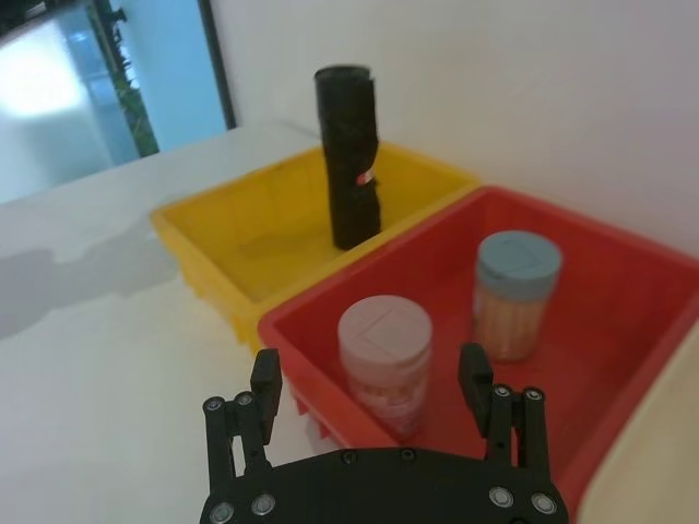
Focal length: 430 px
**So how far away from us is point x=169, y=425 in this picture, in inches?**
I'd say 11 in.

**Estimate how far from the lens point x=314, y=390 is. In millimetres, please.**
It's about 220 mm away.

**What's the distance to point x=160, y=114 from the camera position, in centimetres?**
Point x=160, y=114 sits about 134 cm away.

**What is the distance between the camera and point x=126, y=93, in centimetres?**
About 215 cm.

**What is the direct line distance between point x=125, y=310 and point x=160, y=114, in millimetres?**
Roughly 1149 mm.

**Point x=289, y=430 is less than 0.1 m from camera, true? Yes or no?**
no

